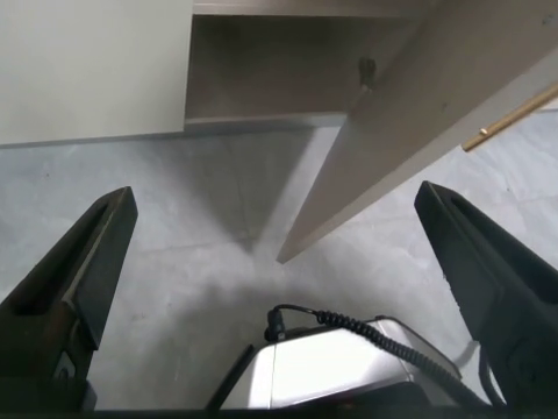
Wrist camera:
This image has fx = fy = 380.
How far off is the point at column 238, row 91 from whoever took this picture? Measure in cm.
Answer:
It's about 81.0 cm away.
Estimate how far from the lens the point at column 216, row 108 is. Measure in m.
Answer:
I'd estimate 0.777 m.
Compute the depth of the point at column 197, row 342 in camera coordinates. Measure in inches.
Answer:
Depth: 29.3 in.
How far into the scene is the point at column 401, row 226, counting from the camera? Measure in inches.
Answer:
It's about 38.0 in away.
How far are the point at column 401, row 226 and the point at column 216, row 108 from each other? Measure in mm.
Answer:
Estimated: 533 mm.
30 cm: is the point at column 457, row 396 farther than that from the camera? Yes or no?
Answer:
yes
